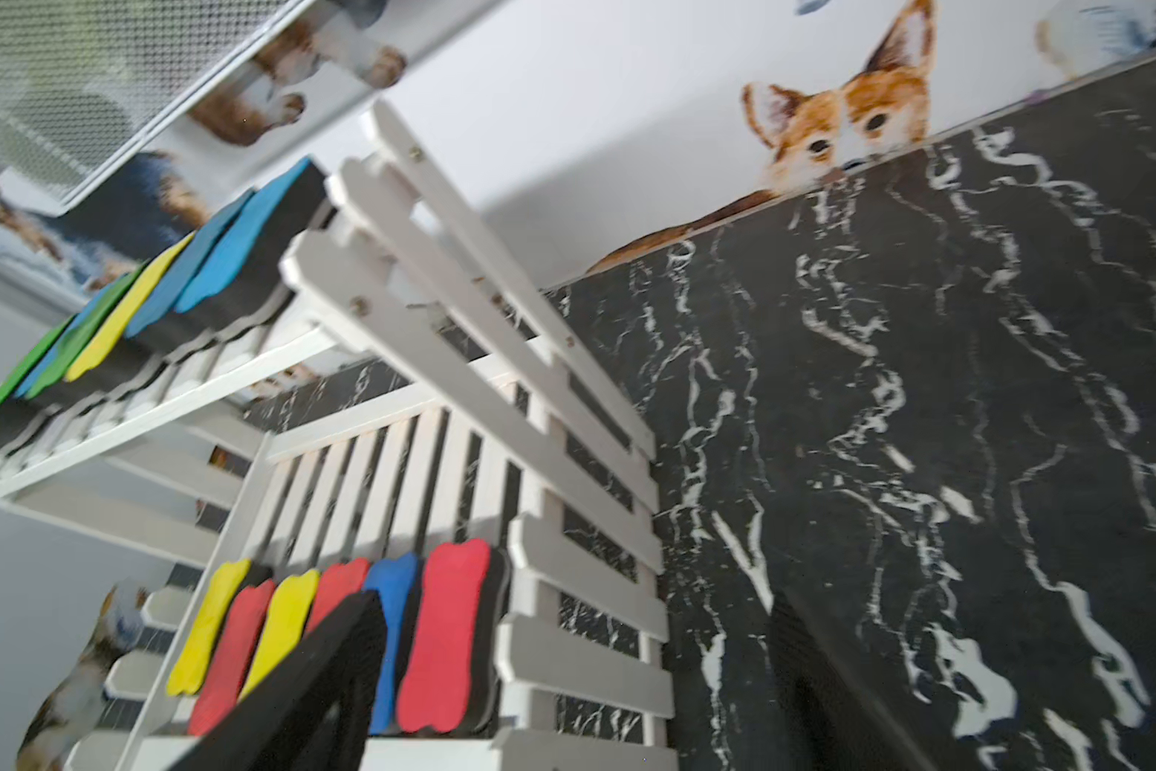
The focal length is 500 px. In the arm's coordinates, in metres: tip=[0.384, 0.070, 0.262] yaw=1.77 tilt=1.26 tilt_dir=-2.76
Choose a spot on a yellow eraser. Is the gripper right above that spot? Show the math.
Yellow eraser: at (185, 679)
Where the gripper would land: (819, 753)
Gap right in the picture ~ -0.322 m
Gap up in the picture ~ 0.030 m
Picture right, in the arm's axes = (cos(yaw), sin(yaw)) = (cos(1.77), sin(1.77)) = (-0.198, 0.980)
Picture up, in the arm's axes = (-sin(yaw), cos(yaw)) = (-0.980, -0.198)
Move = gap right * picture right + gap up * picture up = -0.322 * (-0.198, 0.980) + 0.030 * (-0.980, -0.198) = (0.034, -0.322) m
Goal = tip + move = (0.384, 0.070) + (0.034, -0.322) = (0.418, -0.252) m
Distance to move = sqrt(0.034**2 + (-0.322)**2) = 0.324 m
Lined up (within 0.02 m)? 0.324 >= 0.02, so no
